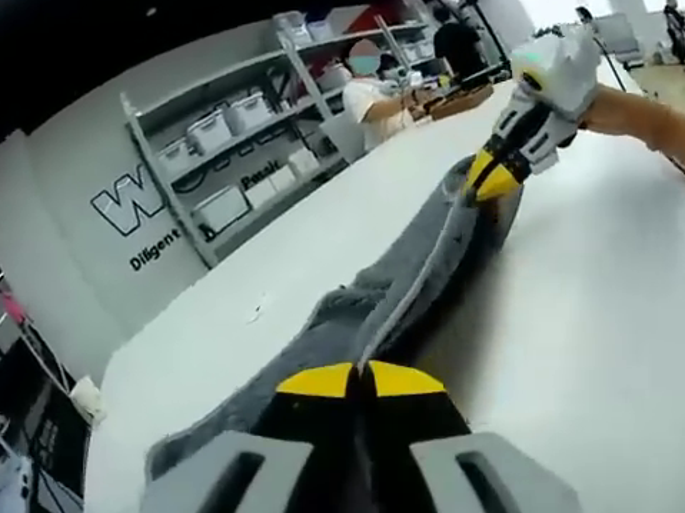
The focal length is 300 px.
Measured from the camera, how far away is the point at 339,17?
338.8cm

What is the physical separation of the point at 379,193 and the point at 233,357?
0.49 metres

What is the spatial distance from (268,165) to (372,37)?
6.809ft

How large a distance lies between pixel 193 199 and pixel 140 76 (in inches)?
54.78

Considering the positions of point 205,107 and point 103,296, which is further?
point 205,107

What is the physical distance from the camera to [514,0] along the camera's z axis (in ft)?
10.63

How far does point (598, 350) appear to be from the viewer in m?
0.14

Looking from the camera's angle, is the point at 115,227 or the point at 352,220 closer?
the point at 352,220

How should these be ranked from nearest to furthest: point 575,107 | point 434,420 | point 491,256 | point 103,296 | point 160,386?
point 434,420 → point 575,107 → point 491,256 → point 160,386 → point 103,296

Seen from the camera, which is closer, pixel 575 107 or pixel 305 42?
pixel 575 107

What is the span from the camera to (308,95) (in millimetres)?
3002

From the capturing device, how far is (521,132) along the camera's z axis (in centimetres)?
24.8

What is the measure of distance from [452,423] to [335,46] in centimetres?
354.9

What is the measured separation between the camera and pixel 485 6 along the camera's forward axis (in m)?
3.69

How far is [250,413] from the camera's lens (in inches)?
10.49

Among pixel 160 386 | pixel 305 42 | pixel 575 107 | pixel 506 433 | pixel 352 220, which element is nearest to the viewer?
pixel 506 433

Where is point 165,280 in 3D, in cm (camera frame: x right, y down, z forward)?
(-153.5, 23.9, 229.7)

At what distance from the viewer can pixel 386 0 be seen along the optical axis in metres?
3.82

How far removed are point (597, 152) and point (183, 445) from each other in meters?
0.66

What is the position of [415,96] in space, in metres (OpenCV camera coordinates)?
(0.391, -0.862, 1.438)

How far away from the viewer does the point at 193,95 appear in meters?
1.98

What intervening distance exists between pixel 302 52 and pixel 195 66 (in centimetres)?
111.5

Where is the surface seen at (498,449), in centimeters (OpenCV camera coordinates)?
(3.9, 5.1, 5.8)
